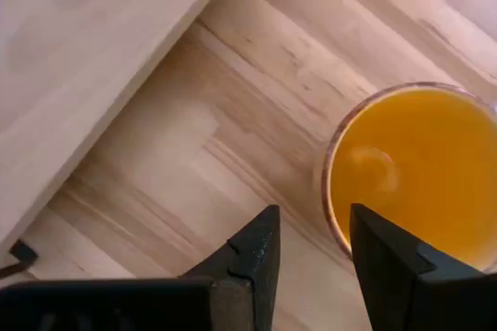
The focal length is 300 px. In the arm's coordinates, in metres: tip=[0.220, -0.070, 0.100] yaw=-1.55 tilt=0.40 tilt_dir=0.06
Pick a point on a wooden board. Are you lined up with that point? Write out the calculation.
Wooden board: at (77, 50)
Where the gripper would land: (305, 197)
Error right in the image ≈ -0.138 m
Error up in the image ≈ 0.090 m
Image right, in the arm's axes = (cos(yaw), sin(yaw)) = (cos(-1.55), sin(-1.55)) = (0.021, -1.000)
Image up, in the arm's axes = (-sin(yaw), cos(yaw)) = (1.000, 0.021)
Move = error right × image right + error up × image up = -0.138 × (0.021, -1.000) + 0.090 × (1.000, 0.021) = (0.087, 0.140) m
New position = tip + move = (0.220, -0.070) + (0.087, 0.140) = (0.307, 0.070) m
Length of the move = √(0.087² + 0.140²) = 0.165 m
Lined up (within 0.02 m)? 0.165 ≥ 0.02, so no
